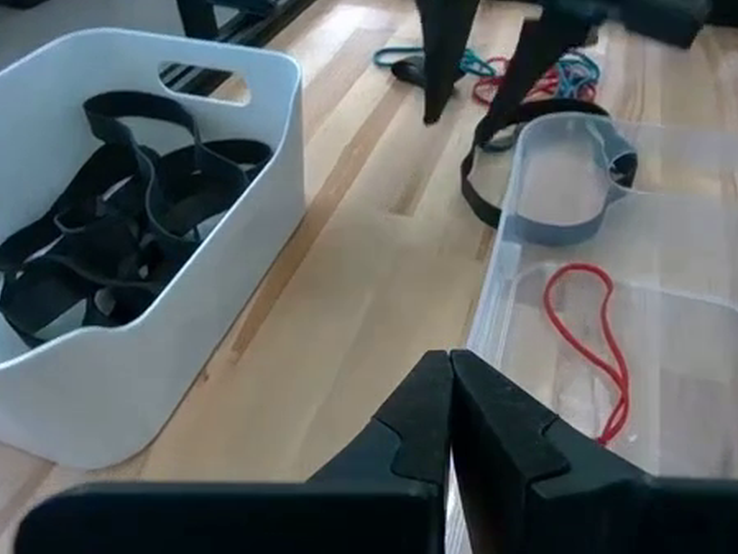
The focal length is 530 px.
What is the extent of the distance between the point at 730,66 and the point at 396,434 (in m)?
0.48

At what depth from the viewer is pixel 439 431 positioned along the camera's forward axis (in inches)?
2.73

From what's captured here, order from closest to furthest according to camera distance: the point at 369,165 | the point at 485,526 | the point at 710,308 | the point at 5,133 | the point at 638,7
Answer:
1. the point at 485,526
2. the point at 638,7
3. the point at 710,308
4. the point at 5,133
5. the point at 369,165

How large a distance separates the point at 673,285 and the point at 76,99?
326 millimetres

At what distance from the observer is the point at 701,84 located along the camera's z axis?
1.264 ft

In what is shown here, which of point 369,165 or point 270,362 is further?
point 369,165

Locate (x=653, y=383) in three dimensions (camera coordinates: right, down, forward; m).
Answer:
(0.121, 0.046, 0.218)

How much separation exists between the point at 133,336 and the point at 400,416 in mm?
135

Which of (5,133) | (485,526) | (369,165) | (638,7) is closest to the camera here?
(485,526)

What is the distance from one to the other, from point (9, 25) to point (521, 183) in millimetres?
3254

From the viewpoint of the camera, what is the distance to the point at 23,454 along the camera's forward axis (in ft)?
0.71

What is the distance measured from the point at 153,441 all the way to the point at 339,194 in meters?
0.17

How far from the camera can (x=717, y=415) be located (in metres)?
0.21

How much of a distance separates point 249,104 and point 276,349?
13.2 cm

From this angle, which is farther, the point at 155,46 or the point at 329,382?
the point at 155,46

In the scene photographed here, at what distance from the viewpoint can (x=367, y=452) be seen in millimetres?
64

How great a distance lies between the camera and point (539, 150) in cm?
33.7

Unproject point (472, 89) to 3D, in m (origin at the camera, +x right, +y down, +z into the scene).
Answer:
(0.077, -0.139, 0.393)

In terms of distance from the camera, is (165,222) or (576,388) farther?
(165,222)

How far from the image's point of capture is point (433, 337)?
0.796 feet

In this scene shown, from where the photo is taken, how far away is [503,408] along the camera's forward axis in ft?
0.25

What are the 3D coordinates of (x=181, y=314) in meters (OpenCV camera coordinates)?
(-0.070, 0.014, 0.206)

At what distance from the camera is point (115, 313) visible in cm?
23.1
